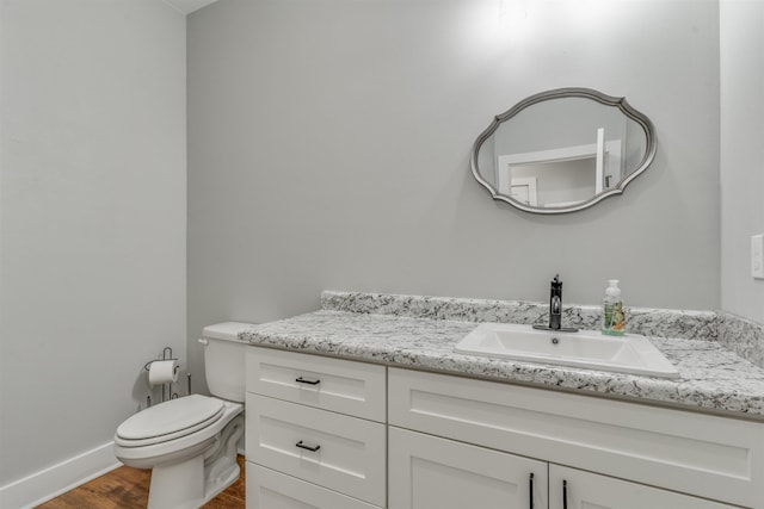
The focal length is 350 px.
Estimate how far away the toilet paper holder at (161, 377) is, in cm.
224.1
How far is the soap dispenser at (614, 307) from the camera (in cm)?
119.5
